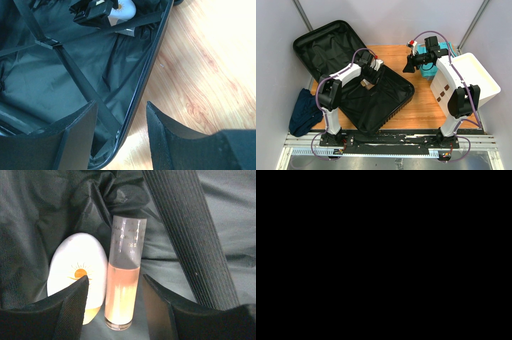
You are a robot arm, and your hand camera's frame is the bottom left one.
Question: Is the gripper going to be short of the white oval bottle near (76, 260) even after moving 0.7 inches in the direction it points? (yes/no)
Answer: No

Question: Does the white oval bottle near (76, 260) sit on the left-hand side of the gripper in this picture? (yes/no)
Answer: Yes

